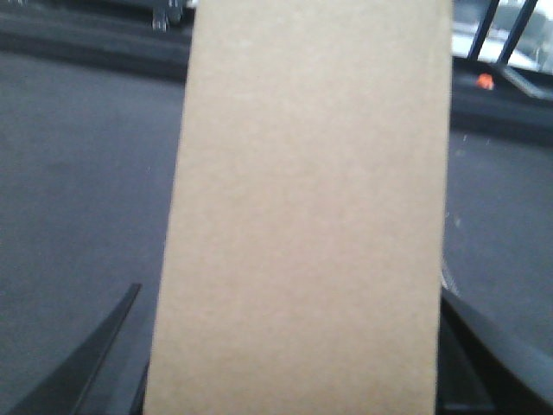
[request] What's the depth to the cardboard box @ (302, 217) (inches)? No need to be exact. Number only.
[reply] 3
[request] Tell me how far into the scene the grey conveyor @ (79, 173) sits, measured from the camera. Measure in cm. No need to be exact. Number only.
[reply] 62
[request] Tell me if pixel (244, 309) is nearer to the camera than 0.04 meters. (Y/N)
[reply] N
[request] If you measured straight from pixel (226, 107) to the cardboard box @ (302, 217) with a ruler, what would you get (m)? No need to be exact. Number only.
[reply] 0.03
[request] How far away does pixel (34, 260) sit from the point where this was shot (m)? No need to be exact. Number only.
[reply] 0.47
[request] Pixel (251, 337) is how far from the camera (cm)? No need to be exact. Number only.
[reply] 8
